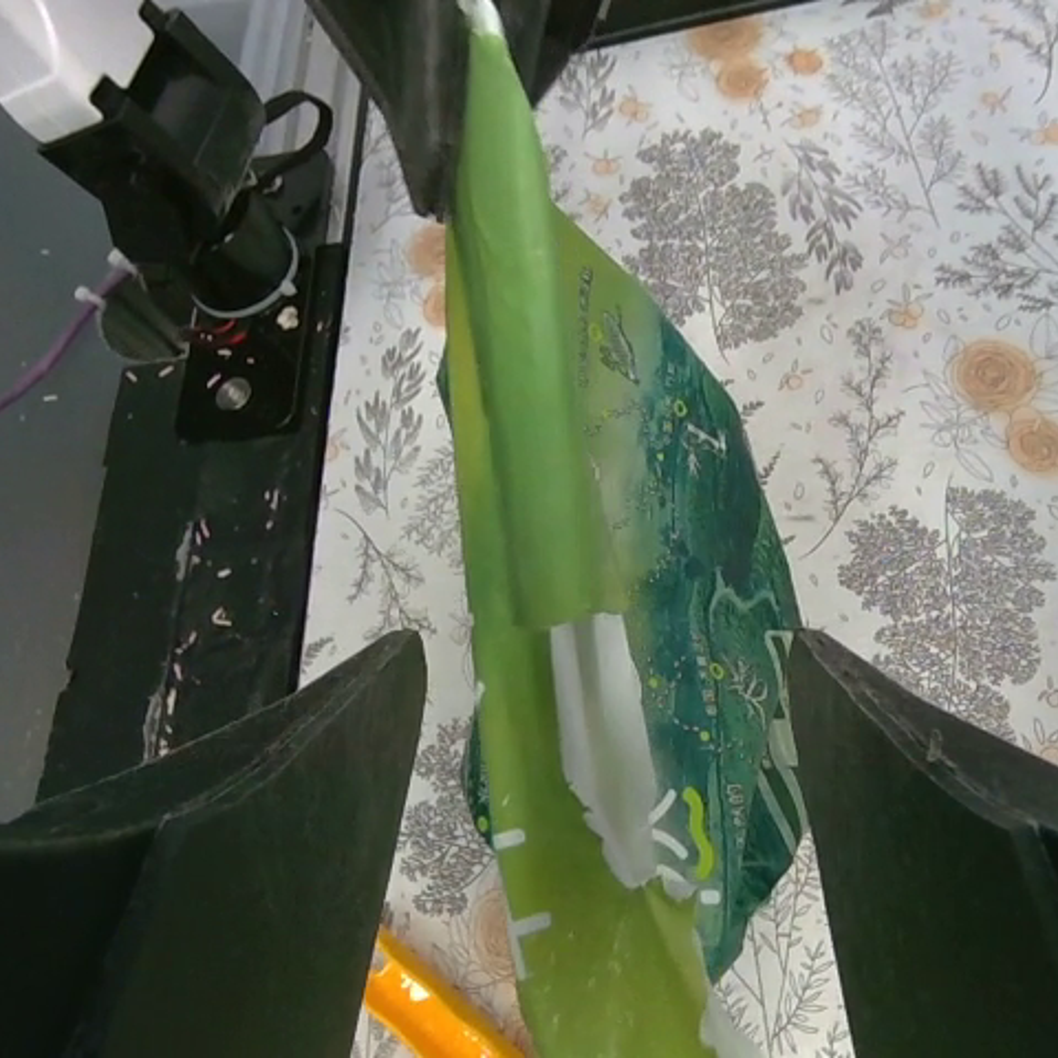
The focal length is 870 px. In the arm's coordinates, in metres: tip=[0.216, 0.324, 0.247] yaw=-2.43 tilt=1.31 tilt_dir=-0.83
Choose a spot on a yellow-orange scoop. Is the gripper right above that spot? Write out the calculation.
Yellow-orange scoop: pixel (428, 1015)
Where the gripper would land: (684, 818)
Gap right in the image ≈ -0.098 m
Gap up in the image ≈ -0.072 m
Image right, in the arm's axes = (cos(yaw), sin(yaw)) = (cos(-2.43), sin(-2.43)) = (-0.757, -0.653)
Image up, in the arm's axes = (-sin(yaw), cos(yaw)) = (0.653, -0.757)
Move = gap right * image right + gap up * image up = -0.098 * (-0.757, -0.653) + (-0.072) * (0.653, -0.757) = (0.027, 0.118) m
Target = tip + move = (0.216, 0.324) + (0.027, 0.118) = (0.243, 0.442) m
Length of the move = sqrt(0.027^2 + 0.118^2) = 0.121 m
Lined up (within 0.02 m)? 0.121 >= 0.02, so no
